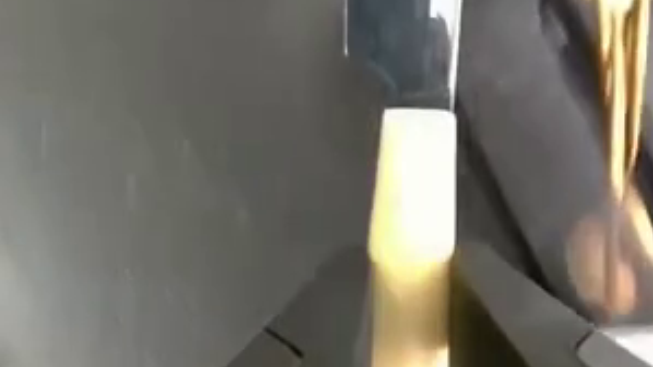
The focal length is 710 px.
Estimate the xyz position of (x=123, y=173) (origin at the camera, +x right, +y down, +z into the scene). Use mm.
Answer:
(-64, -3, 223)

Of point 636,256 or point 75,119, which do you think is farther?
point 636,256

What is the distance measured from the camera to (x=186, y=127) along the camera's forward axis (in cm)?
24.2

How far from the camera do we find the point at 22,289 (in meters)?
0.20

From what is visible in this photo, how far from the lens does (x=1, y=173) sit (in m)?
0.20

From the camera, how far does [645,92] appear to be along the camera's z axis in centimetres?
39.3

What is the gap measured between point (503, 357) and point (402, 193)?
0.103ft

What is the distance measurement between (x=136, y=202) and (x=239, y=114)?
54 mm

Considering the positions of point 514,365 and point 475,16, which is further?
point 475,16

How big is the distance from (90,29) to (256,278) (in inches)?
3.90

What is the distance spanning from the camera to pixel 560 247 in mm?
315

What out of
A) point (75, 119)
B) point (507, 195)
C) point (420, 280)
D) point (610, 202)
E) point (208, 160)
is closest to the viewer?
point (420, 280)

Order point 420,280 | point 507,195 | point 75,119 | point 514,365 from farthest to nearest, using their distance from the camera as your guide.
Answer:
point 507,195 → point 75,119 → point 420,280 → point 514,365

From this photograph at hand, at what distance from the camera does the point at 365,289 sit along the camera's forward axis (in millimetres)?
86

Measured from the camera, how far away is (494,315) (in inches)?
3.11

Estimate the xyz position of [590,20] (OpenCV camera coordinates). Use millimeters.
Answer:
(135, -83, 352)

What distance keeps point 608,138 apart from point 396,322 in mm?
291

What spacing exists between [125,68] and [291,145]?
0.07 metres

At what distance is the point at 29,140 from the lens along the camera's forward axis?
0.21 m

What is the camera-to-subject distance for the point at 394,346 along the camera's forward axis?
0.319 feet

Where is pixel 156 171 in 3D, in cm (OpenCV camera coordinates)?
(-5.5, -0.4, 23.0)

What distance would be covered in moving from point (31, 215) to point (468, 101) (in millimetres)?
199

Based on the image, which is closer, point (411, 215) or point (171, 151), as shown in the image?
point (411, 215)
